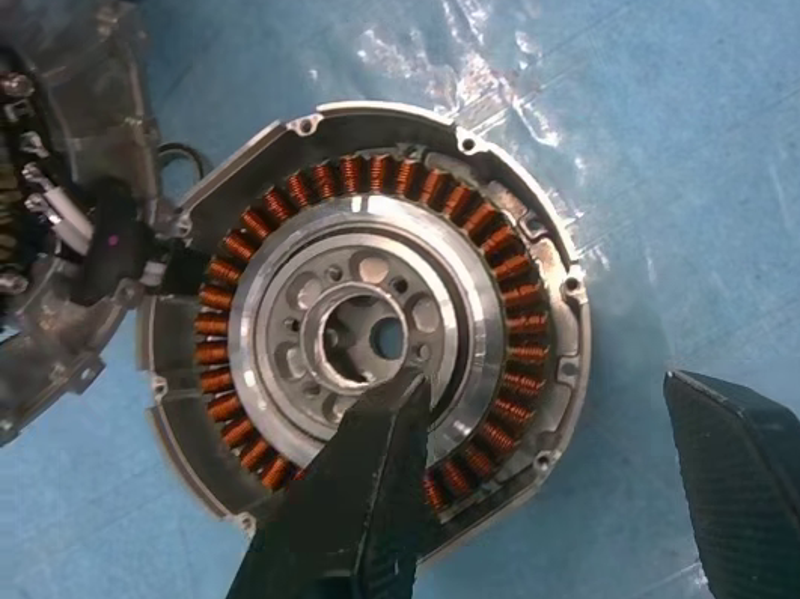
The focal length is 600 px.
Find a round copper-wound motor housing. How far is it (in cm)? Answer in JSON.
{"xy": [377, 241], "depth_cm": 13.0}
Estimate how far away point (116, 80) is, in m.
0.111
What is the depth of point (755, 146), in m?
0.151
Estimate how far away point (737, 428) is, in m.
0.077
